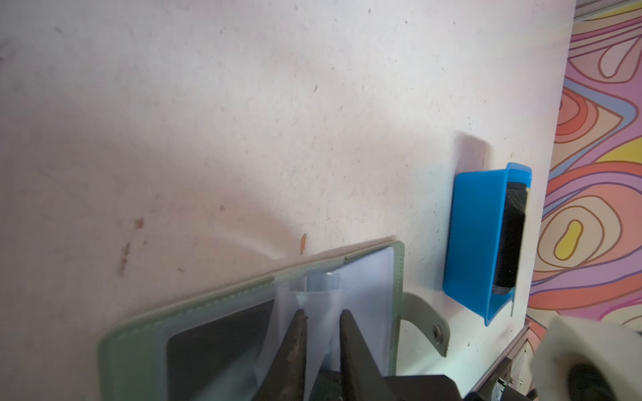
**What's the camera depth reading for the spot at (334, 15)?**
~0.110 m

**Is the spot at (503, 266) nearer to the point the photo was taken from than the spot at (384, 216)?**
no

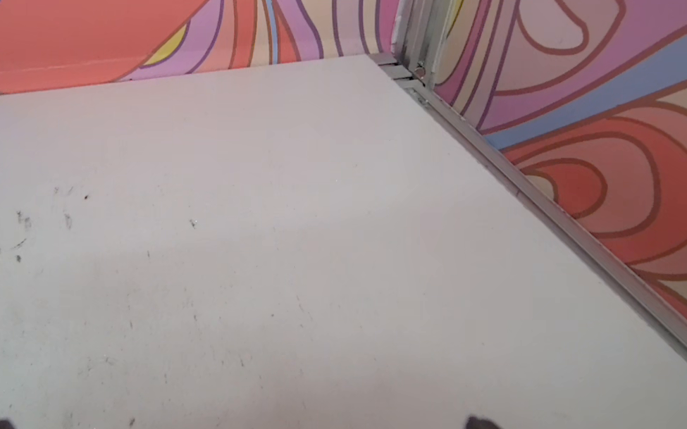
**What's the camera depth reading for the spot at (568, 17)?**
~0.370 m

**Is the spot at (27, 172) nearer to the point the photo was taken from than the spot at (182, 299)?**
no

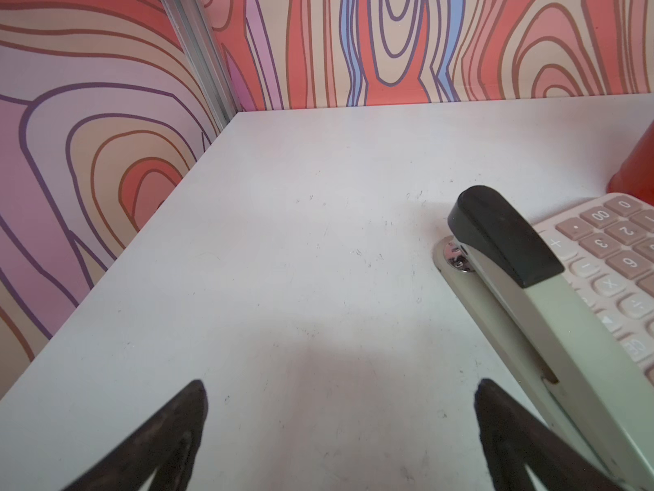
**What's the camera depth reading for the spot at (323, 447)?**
~0.149 m

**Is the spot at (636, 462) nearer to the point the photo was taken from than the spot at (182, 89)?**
yes

